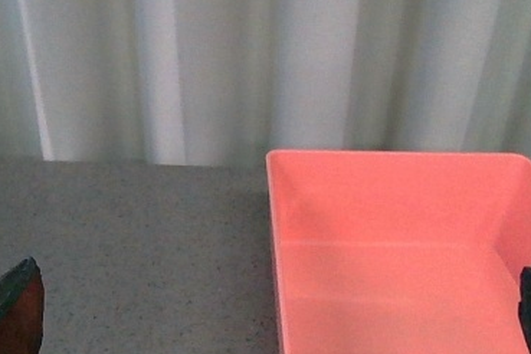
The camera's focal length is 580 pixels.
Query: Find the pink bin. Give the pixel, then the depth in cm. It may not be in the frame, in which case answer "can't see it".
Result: (410,314), 48.9cm
